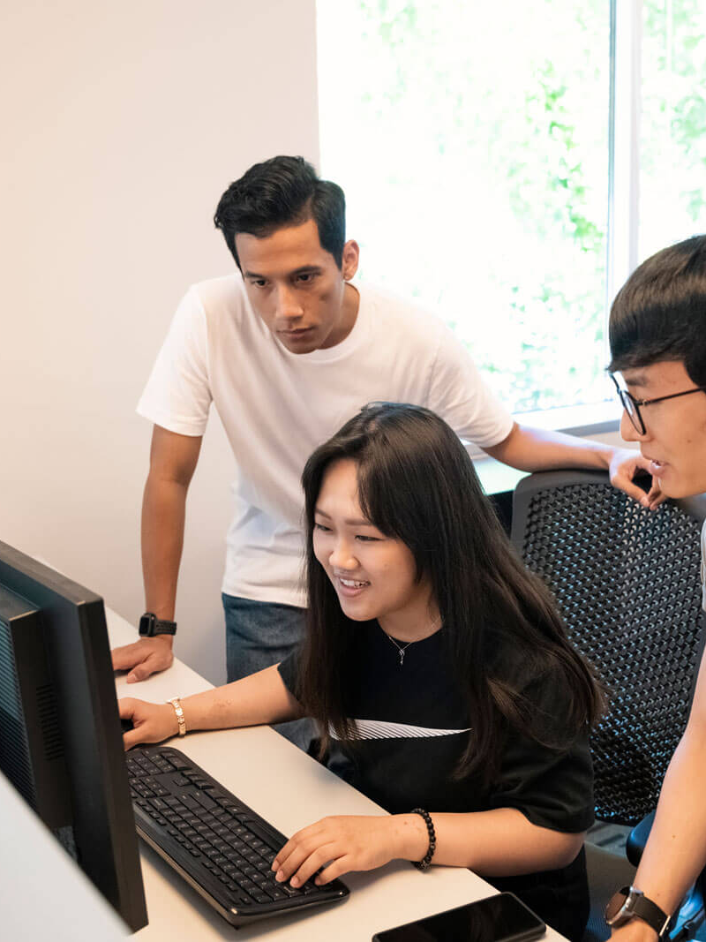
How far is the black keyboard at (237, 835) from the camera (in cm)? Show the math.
Endpoints: (126, 752), (316, 907)
Real span ~ 27.6 cm
Span in pixels = sqrt((316 - 126)**2 + (907 - 752)**2) = 245 px
Focal length ~ 1140 px
Depth = focal length * real span / span in pixels = 1140 * 27.6 / 245 = 128.4 cm
